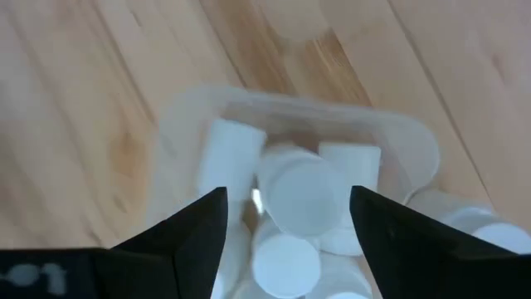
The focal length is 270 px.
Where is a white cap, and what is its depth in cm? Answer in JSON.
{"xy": [286, 262], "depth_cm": 13.9}
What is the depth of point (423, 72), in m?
0.195
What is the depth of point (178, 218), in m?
0.075
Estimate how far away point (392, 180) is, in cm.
20.3
